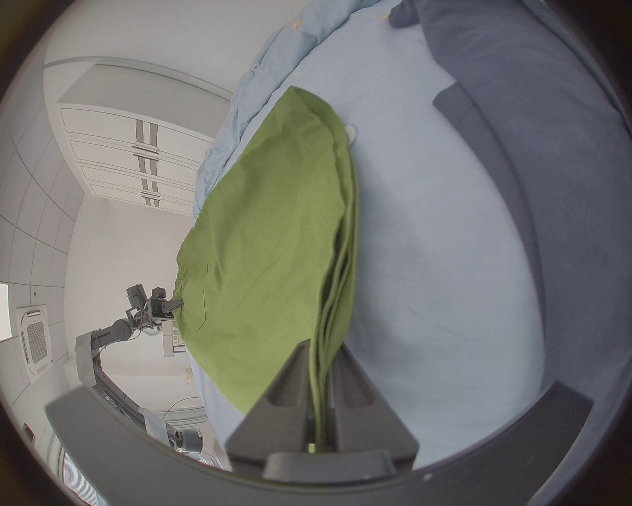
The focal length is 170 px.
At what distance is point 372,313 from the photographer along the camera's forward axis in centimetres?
8.2

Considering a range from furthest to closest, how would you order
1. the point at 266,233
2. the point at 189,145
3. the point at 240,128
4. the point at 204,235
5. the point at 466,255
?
the point at 189,145 → the point at 240,128 → the point at 204,235 → the point at 266,233 → the point at 466,255

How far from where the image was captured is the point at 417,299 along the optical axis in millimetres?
67

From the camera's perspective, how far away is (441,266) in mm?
61

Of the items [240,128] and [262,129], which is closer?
[262,129]

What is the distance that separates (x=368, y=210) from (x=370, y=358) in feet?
0.259

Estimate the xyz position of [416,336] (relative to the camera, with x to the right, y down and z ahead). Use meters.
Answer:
(0.045, 0.036, 0.063)

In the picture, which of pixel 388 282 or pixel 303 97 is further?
pixel 303 97

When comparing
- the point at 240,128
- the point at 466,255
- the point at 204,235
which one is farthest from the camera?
the point at 240,128

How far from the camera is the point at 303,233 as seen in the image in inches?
4.26

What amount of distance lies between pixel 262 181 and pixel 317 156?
62mm

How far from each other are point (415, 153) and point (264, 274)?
0.139 m

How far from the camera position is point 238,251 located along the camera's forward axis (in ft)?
0.593

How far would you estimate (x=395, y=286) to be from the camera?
75 mm

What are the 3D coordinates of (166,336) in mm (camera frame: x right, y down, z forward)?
(-2648, 1456, 2235)

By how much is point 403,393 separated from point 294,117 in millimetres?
182

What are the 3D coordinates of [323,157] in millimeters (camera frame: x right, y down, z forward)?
(5, -65, 106)

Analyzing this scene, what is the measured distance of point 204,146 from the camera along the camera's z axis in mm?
1015

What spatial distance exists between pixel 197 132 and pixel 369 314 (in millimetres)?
1442

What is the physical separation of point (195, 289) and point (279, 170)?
28.4 centimetres

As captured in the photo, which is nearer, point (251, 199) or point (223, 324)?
point (251, 199)

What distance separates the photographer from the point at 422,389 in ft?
0.180

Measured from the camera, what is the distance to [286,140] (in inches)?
4.74
